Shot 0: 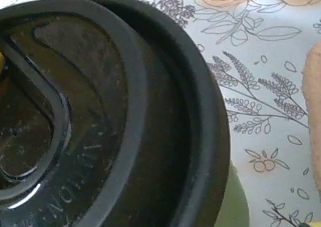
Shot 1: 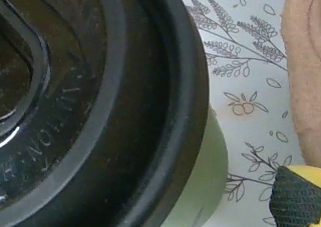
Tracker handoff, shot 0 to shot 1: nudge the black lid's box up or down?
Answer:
Up.
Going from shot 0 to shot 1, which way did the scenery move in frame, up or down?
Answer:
Up.
